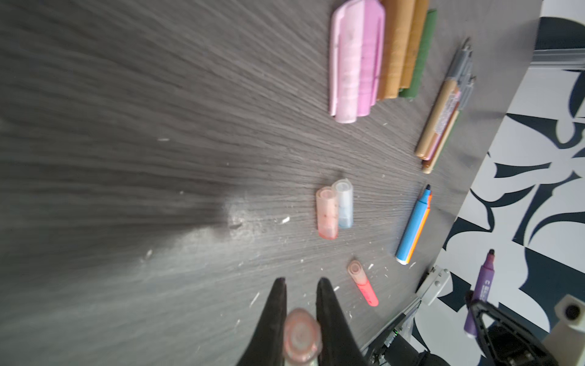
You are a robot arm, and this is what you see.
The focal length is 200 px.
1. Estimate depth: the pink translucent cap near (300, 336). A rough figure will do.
0.06 meters
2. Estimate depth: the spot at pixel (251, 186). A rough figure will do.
0.11 meters
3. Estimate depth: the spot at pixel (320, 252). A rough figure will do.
0.18 meters
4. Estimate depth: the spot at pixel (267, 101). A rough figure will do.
0.10 meters
